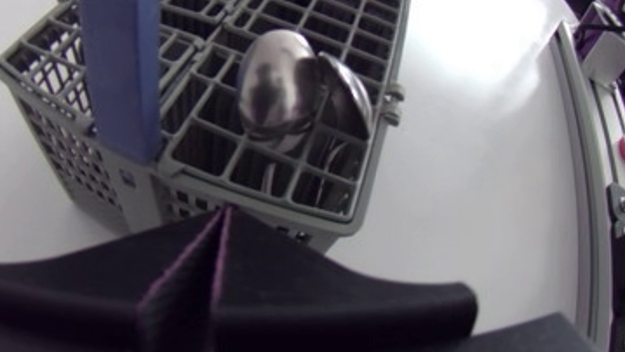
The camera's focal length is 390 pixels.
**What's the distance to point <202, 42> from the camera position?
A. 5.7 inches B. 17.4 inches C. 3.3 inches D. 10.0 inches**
A

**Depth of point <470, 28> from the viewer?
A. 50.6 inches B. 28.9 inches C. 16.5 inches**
C

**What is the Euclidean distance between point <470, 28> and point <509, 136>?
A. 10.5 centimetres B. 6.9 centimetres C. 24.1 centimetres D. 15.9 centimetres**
D

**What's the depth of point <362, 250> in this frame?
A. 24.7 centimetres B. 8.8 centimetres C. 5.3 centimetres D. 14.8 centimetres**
A

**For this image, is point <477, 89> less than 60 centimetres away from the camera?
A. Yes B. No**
A

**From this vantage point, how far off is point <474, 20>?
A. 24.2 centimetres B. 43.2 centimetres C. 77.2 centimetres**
B

